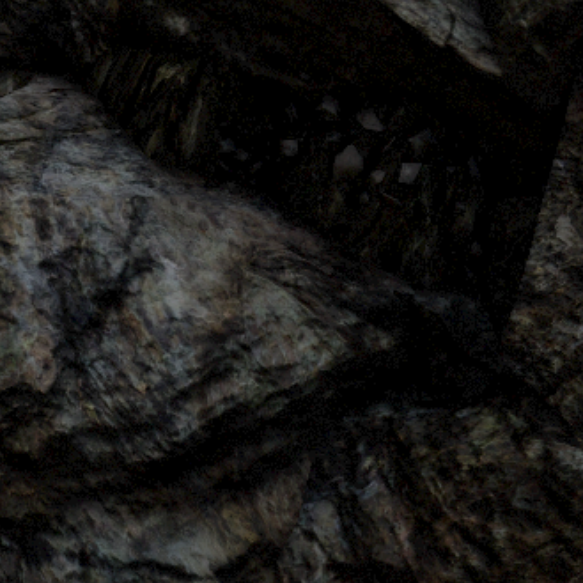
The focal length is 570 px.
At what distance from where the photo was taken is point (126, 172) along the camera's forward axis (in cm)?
340

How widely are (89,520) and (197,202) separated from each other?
1778mm

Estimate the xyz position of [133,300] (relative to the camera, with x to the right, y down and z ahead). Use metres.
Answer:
(-0.82, 0.04, 2.84)

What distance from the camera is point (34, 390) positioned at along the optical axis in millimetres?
2569

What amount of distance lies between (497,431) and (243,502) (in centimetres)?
127

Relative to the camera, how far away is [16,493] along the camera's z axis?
2576mm

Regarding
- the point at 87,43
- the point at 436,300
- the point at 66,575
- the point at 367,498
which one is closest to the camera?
the point at 66,575

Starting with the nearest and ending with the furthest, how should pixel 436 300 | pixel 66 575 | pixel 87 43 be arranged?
pixel 66 575
pixel 436 300
pixel 87 43

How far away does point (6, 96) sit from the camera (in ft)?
12.3

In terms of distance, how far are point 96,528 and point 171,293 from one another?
3.77 ft

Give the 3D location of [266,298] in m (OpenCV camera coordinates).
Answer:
(-0.15, 0.02, 3.09)

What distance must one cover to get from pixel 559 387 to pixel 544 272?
54 cm

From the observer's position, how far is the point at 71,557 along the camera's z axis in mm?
2639

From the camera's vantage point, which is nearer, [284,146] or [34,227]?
[34,227]

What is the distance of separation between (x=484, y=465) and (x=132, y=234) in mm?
2047

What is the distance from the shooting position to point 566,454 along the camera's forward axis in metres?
2.75

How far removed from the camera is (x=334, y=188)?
3.51 meters

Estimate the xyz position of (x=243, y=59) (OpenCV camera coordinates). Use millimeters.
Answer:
(-317, -1519, 3519)

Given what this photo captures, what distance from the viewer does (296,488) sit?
312cm

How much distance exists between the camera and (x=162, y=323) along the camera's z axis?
9.31ft

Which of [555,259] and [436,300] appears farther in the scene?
[436,300]

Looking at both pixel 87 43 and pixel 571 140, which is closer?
pixel 571 140

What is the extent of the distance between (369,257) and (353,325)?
1.63 ft
